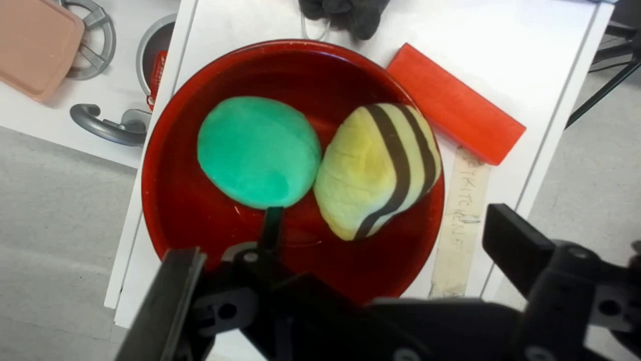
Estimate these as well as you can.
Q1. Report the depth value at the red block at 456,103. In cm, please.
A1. 22.5 cm

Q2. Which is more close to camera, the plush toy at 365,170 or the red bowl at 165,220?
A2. the plush toy

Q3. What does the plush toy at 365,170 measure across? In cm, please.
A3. 5.1 cm

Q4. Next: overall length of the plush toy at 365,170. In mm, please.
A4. 71 mm

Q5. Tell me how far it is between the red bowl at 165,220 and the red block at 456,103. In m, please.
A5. 0.181 m

